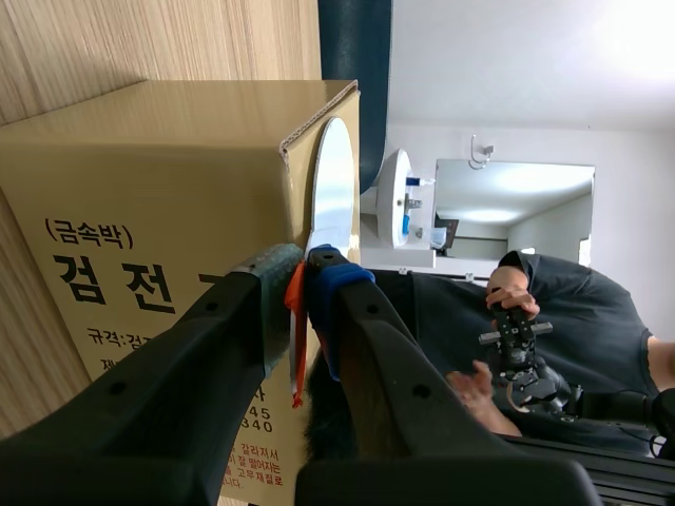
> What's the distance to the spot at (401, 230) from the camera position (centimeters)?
The spot at (401, 230) sits about 245.1 cm away.
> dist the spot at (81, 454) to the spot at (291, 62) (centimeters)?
About 39.7 cm, straight-line.
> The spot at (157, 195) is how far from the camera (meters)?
Close to 0.117 m.
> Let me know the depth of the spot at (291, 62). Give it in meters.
About 0.391 m.
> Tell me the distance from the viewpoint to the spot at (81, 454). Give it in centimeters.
5.0 cm or so.
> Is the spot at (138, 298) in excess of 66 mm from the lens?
Yep.
